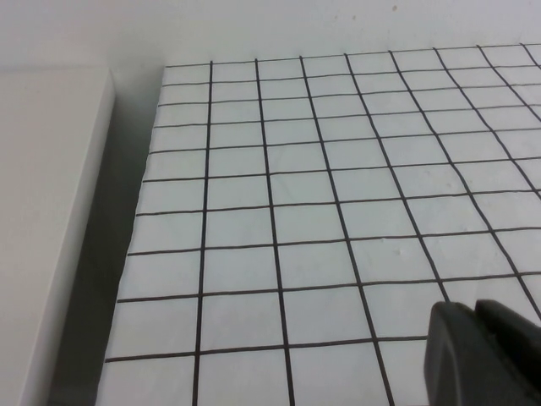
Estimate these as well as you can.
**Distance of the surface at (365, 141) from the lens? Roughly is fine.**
45 cm

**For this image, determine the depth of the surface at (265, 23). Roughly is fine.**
56 cm

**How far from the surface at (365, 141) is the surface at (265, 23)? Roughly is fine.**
21 cm

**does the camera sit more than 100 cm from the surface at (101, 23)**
no

